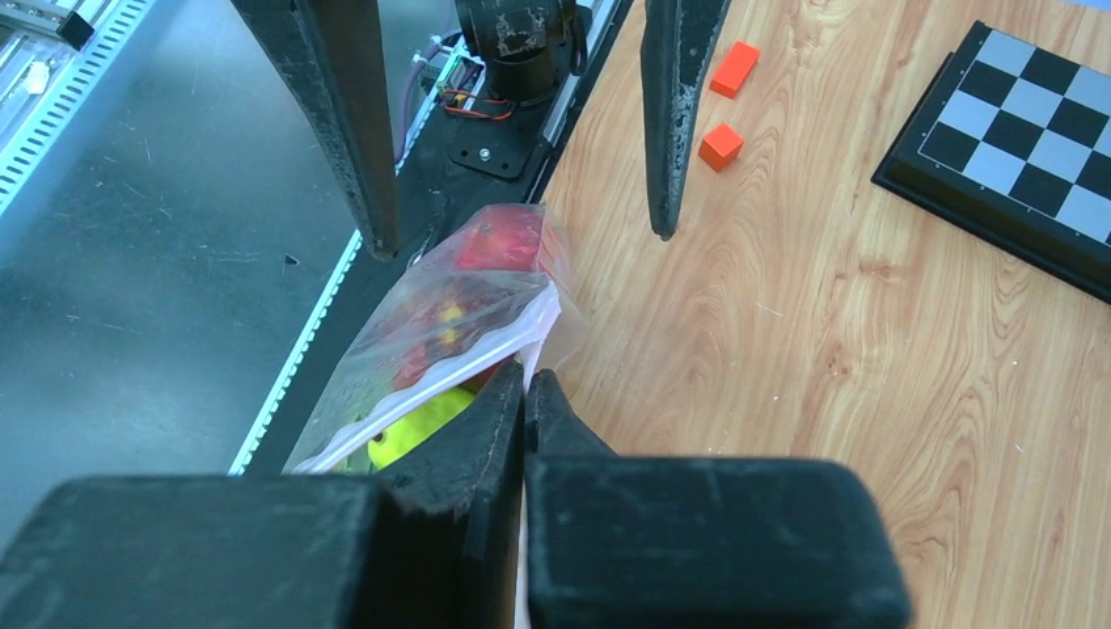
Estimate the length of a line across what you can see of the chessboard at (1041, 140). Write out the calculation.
Real size ≈ 16.0 cm
Edges: (991, 240), (1080, 65)
Size in pixels = √((1080 − 991)² + (240 − 65)²) = 196 px
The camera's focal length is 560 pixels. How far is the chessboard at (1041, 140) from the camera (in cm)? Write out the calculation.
Depth = focal length × real size / size in pixels = 560 × 16.0 / 196 = 45.7 cm
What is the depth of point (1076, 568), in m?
0.383
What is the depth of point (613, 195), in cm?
49.2
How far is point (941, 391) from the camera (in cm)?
42.4
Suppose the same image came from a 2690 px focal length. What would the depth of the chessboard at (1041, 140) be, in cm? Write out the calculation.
Depth = focal length × real size / size in pixels = 2690 × 16.0 / 196 = 219.6 cm
